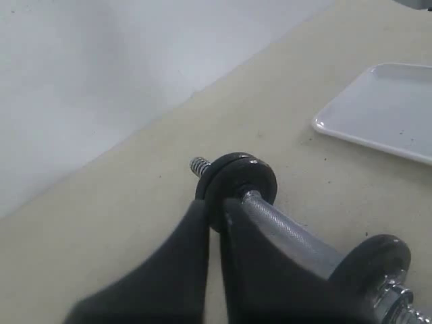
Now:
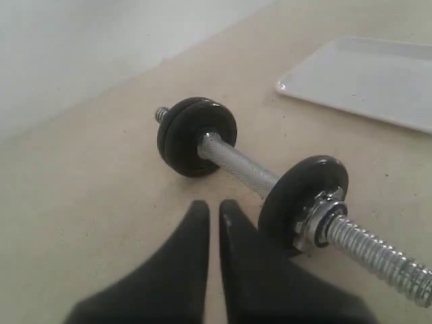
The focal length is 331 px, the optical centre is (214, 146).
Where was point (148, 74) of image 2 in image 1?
[179, 109]
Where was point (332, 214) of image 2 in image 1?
[399, 306]
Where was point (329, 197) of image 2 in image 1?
[393, 284]
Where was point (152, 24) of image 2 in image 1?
[181, 59]
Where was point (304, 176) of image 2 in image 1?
[365, 263]
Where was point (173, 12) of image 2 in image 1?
[201, 45]
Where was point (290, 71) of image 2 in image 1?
[327, 104]
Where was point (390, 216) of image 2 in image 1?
out of view
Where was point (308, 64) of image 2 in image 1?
[346, 96]
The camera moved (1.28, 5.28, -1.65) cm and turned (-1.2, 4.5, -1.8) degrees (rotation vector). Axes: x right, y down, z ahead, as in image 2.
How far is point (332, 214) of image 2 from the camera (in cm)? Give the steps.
Same point in image 1: (399, 306)
Lens distortion: small
With the camera's turn undone = (399, 306) rotated by (1.2, -4.5, 1.8) degrees = (360, 297)
Parallax in y = 297 - 214 = 83 px
Pixels from centre = 297 - 146 = 151 px
Depth = (focal length · move down - pixels from centre · move ahead) / parallax = (331 · 5.28 - 151 · (-1.65)) / 83 = (1747.68 - (-249.15)) / 83 = 1996.83 / 83 = 24.1 cm
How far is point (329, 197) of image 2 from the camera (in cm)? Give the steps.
Same point in image 1: (393, 284)
Lens distortion: small
With the camera's turn undone = (393, 284) rotated by (1.2, -4.5, 1.8) degrees = (355, 276)
Parallax in y = 276 - 197 = 79 px
Pixels from centre = 276 - 146 = 130 px
Depth = (focal length · move down - pixels from centre · move ahead) / parallax = (331 · 5.28 - 130 · (-1.65)) / 79 = (1747.68 - (-214.5)) / 79 = 1962.18 / 79 = 24.8 cm
